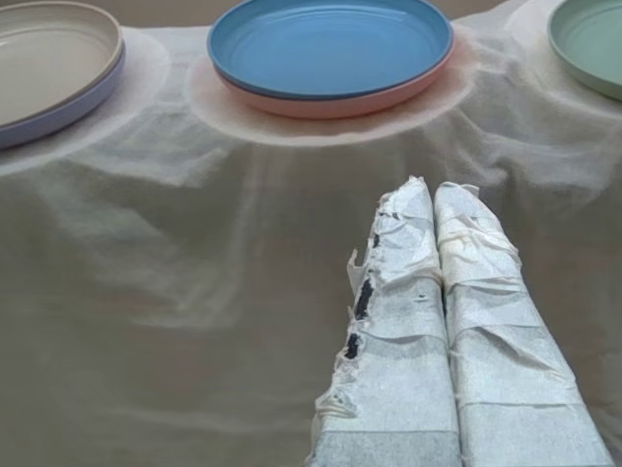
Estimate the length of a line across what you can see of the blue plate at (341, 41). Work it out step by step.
Physical size: about 19.4 cm
Edge pixels: (208, 41), (451, 41)
Size in the image = 451 - 208 = 243 px
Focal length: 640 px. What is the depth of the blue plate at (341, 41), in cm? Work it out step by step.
Depth = focal length * physical size / size in the image = 640 * 19.4 / 243 = 51.1 cm
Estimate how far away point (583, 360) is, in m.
0.510
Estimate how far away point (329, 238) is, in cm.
44.8
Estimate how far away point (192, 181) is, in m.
0.443
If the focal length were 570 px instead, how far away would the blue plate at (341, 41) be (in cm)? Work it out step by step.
Depth = focal length * physical size / size in the image = 570 * 19.4 / 243 = 45.5 cm
